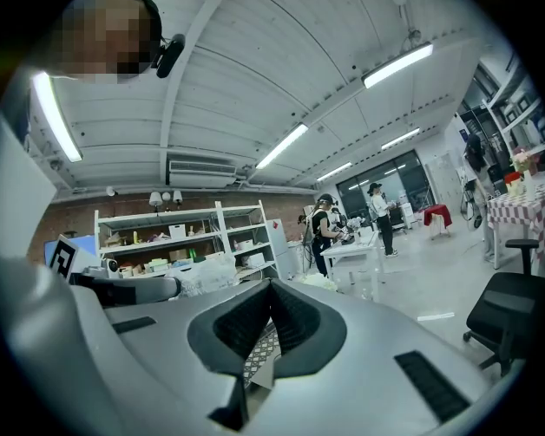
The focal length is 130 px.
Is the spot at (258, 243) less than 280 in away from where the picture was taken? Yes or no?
Yes.
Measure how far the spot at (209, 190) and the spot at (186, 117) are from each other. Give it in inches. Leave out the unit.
65.8
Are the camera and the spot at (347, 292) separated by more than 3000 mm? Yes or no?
No.
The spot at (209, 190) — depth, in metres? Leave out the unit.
2.813
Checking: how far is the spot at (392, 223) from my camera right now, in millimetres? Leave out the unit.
3305
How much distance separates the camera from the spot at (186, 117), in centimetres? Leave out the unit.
133.5
